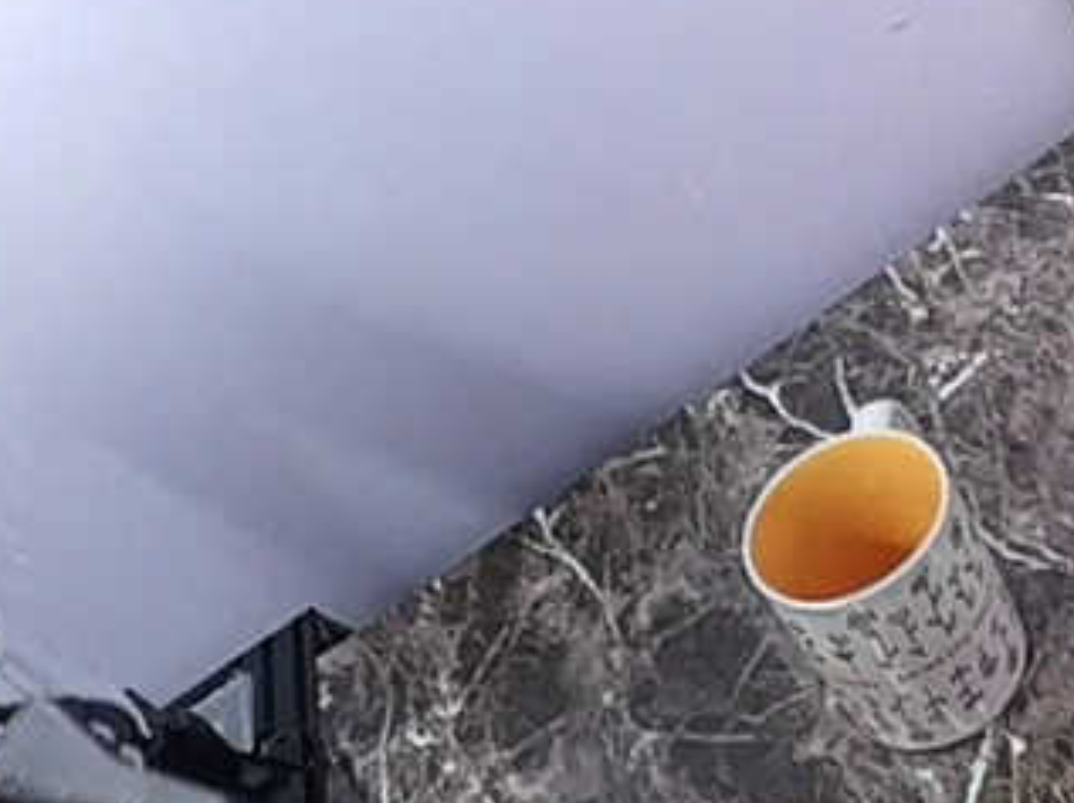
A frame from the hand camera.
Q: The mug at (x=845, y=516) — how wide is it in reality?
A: 8 centimetres
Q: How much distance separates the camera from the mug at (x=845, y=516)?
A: 47 centimetres
